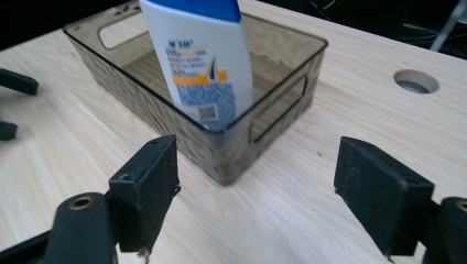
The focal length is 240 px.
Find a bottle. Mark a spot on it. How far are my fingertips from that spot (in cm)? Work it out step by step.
Where the fingertips would meet: at (252, 145), depth ≈ 11.2 cm
Bottle: at (196, 30), depth ≈ 13.5 cm
Ahead = object depth − fingertip depth = 13.5 − 11.2 = 2.3 cm
Right of the fingertips ≈ -3.0 cm
Down from the fingertips ≈ -6.4 cm
Distance = √(ahead² + right² + down²) = √(2.3² + (-3.0)² + (-6.4)²) = 7.4 cm
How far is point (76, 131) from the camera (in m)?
0.278
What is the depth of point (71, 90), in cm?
32.9
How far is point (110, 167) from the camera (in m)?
0.241
